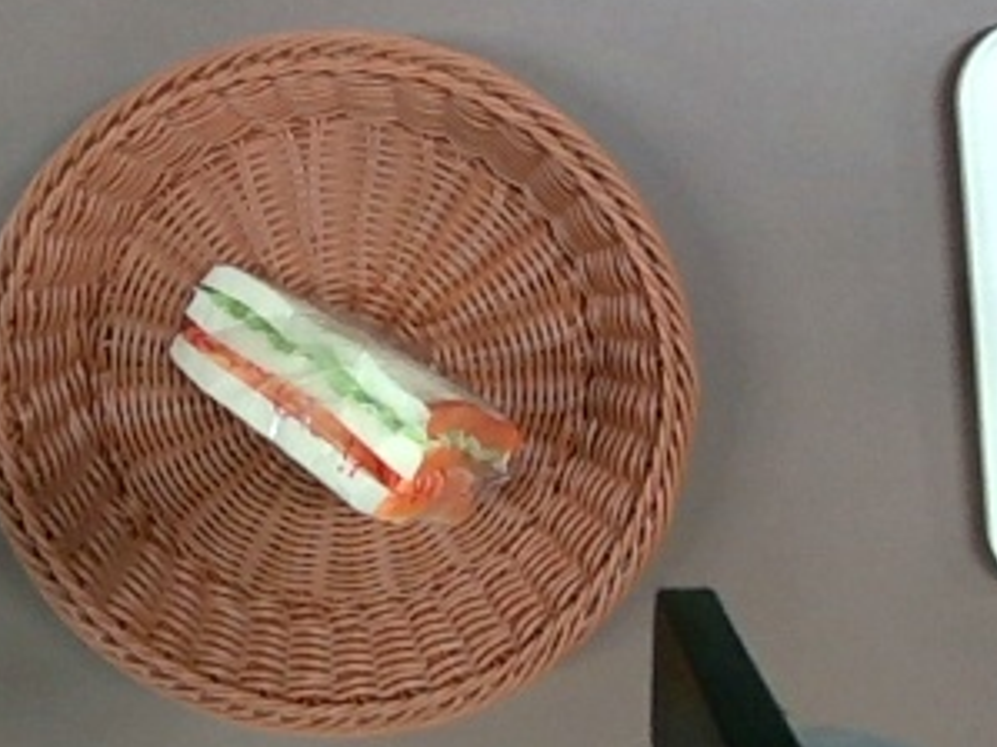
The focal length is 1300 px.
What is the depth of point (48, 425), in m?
0.541
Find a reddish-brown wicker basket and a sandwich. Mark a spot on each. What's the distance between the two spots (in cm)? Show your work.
Reddish-brown wicker basket: pixel (78, 515), depth ~ 54.6 cm
Sandwich: pixel (341, 398), depth ~ 47.0 cm
Gap in the image plane ~ 13.3 cm
Depth gap = 54.6 - 47.0 = 7.6 cm
Distance = sqrt(gap in the image plane**2 + depth gap**2) = sqrt(13.3**2 + 7.6**2) = 15.3 cm
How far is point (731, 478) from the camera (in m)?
0.590
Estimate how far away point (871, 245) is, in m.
0.576
